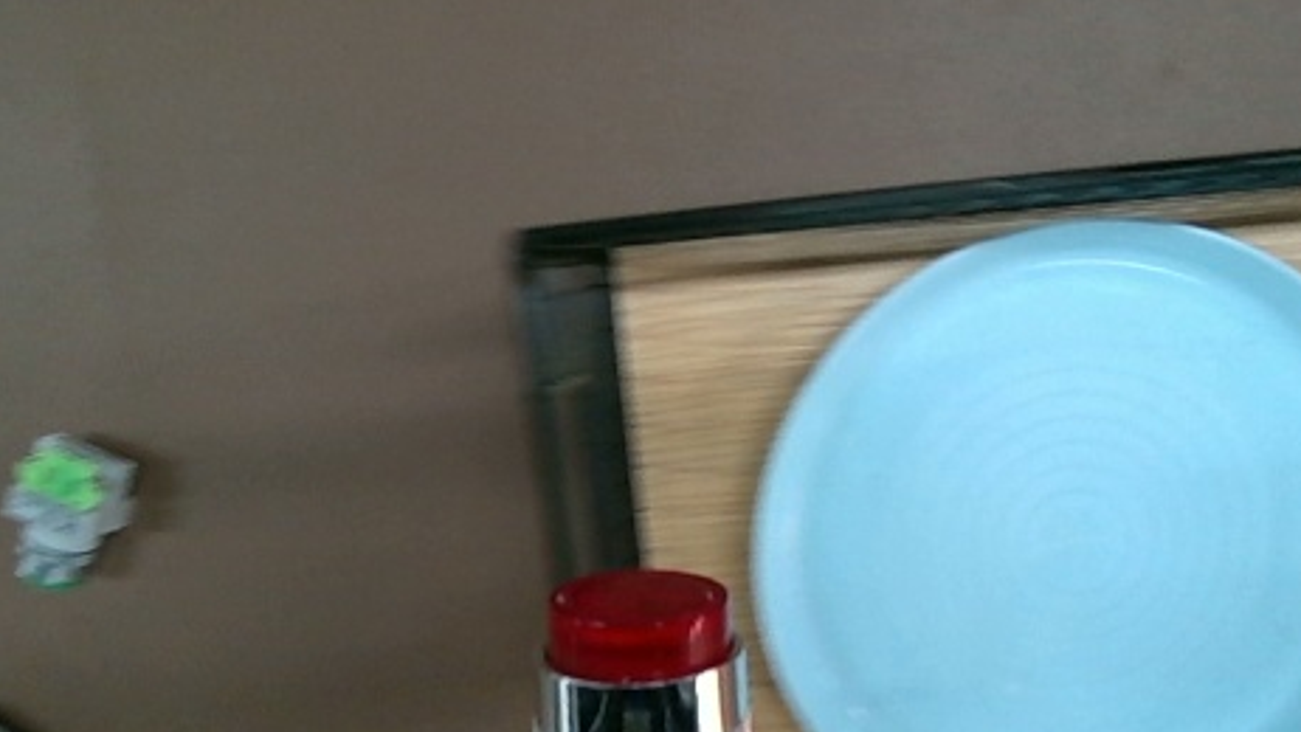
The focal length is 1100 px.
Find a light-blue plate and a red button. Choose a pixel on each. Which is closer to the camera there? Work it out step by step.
Light-blue plate: at (1096, 516), depth ~ 31.5 cm
Red button: at (620, 623), depth ~ 13.3 cm
Depths: 13.3 < 31.5
Closer to the camera: red button
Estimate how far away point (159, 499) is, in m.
0.490
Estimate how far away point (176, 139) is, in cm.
46.2
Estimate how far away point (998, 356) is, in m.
0.306
